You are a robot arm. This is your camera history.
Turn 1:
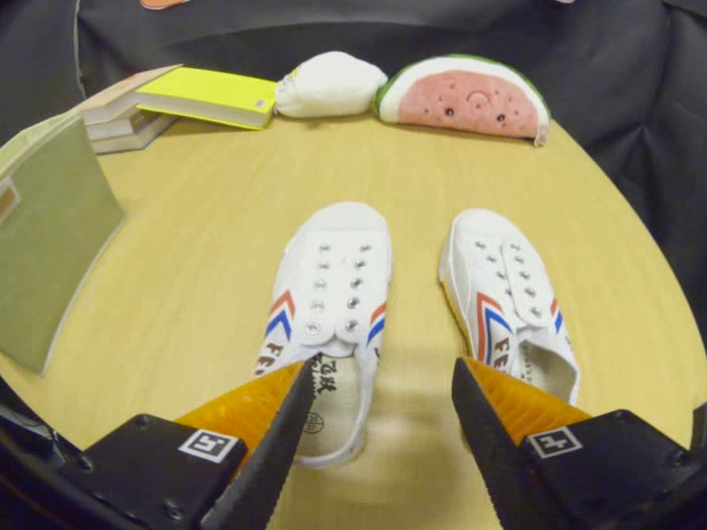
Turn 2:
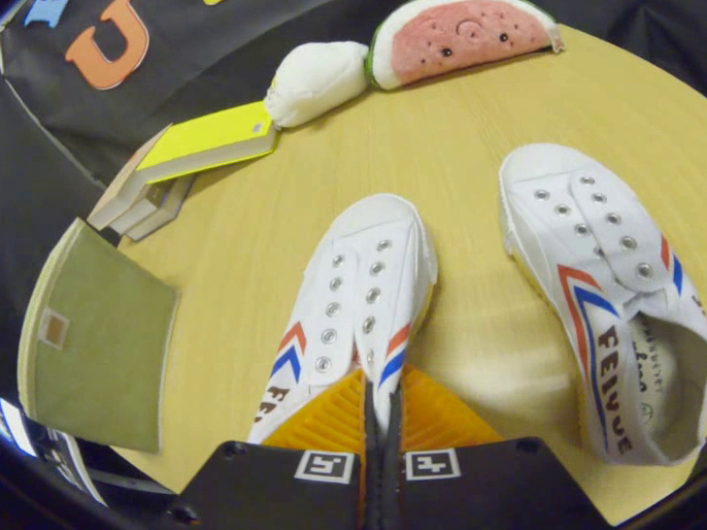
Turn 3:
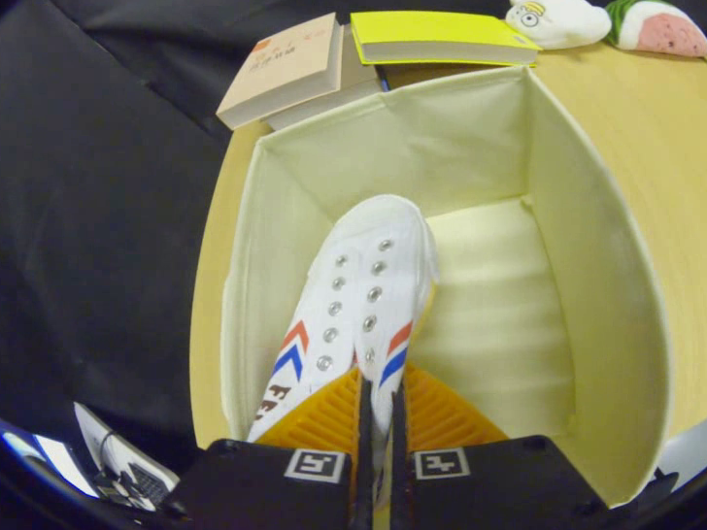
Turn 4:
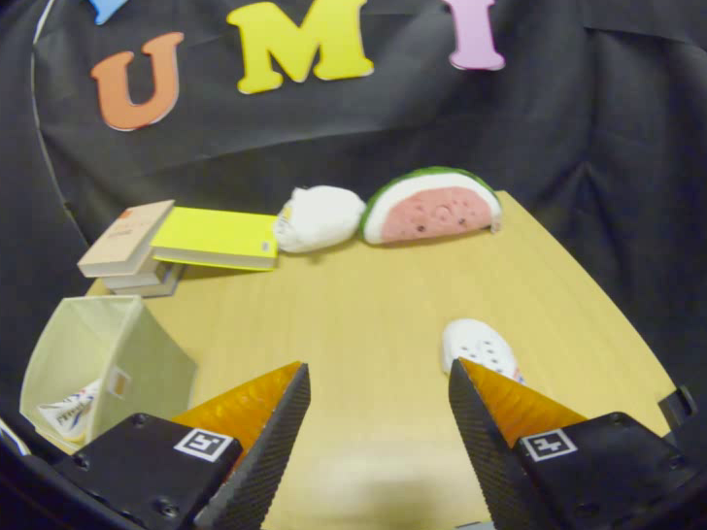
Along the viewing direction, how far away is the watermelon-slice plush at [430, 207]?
590 millimetres or so.
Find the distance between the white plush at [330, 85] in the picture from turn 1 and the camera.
About 412 millimetres.
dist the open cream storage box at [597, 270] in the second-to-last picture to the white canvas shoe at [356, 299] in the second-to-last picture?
Close to 132 millimetres.
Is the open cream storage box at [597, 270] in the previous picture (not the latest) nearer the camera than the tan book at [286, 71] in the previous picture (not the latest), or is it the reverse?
The open cream storage box, I think.
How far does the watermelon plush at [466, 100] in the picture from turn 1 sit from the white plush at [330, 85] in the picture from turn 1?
~217 millimetres
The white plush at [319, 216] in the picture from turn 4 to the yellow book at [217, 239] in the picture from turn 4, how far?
I get 215 millimetres.
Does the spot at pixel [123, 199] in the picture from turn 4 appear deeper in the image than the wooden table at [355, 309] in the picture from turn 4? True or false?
True
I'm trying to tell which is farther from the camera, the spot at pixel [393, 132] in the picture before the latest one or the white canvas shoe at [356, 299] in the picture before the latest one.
The farther one is the spot at pixel [393, 132] in the picture before the latest one.
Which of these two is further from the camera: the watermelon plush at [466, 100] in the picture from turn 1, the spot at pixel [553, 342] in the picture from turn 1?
The watermelon plush at [466, 100] in the picture from turn 1, I'd say.
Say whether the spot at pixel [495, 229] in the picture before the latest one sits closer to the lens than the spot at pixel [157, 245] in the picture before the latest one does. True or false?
True
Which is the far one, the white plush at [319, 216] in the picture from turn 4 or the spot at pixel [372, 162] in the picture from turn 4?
The farther one is the spot at pixel [372, 162] in the picture from turn 4.
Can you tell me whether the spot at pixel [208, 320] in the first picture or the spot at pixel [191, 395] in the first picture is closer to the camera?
Should be the spot at pixel [191, 395] in the first picture.
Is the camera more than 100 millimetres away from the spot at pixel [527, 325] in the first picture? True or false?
True
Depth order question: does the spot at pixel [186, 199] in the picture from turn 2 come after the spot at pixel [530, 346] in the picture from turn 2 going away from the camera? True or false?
True
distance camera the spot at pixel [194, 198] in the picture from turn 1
About 348 millimetres.
